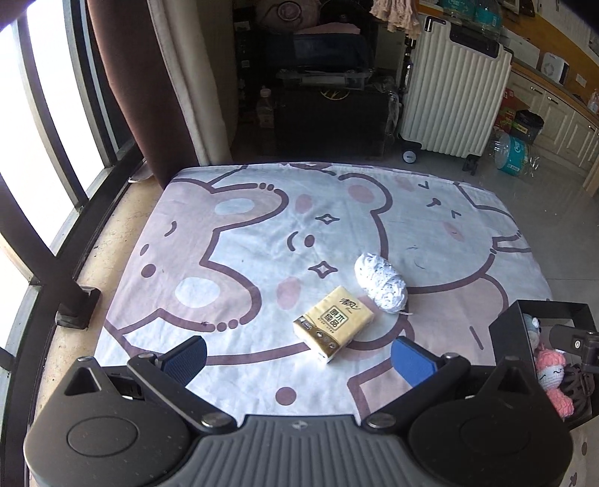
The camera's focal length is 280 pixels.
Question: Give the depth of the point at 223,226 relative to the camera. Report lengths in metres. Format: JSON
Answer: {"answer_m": 0.421}

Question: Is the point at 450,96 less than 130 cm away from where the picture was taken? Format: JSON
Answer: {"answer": true}

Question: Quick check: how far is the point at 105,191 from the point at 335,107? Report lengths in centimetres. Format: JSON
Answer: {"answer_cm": 63.9}

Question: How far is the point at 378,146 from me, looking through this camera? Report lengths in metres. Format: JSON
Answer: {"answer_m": 0.813}

